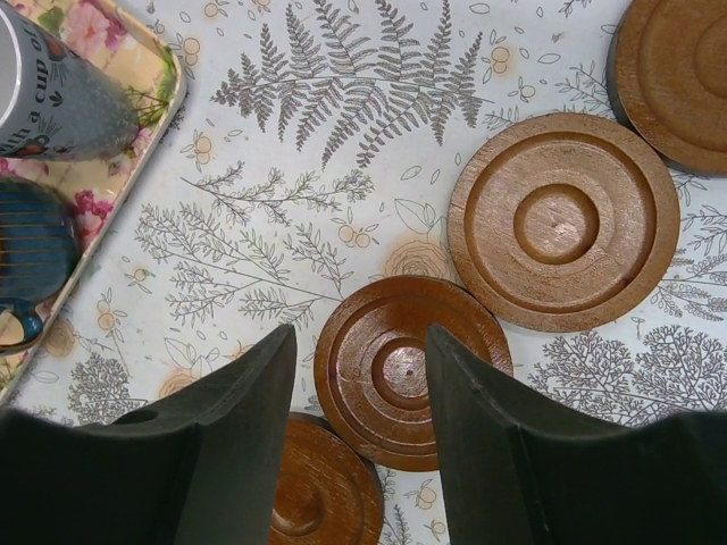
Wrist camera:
In this photo, the way the tray @ 105,34 must go, left or right, to reach the round reddish-brown wooden coaster @ 369,351 is right.
Left/right direction to push the grey cup @ 64,112 to the round reddish-brown wooden coaster @ 369,351: right.
Sliding the grey cup @ 64,112 over to the round reddish-brown wooden coaster @ 369,351 would move it in the image in this vertical direction: down.
